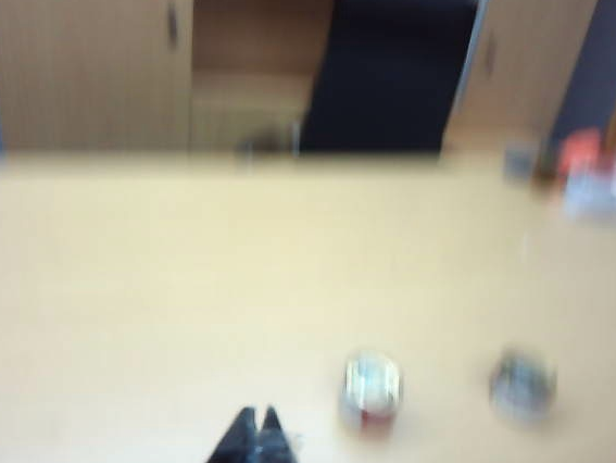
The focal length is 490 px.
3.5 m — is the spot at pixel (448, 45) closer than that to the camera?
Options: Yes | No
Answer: Yes
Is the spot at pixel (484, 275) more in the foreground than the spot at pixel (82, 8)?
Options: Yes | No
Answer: Yes
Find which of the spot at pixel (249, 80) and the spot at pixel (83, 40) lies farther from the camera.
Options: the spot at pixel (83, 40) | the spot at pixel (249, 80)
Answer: the spot at pixel (249, 80)
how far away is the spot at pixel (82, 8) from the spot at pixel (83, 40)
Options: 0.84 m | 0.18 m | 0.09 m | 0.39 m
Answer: 0.09 m
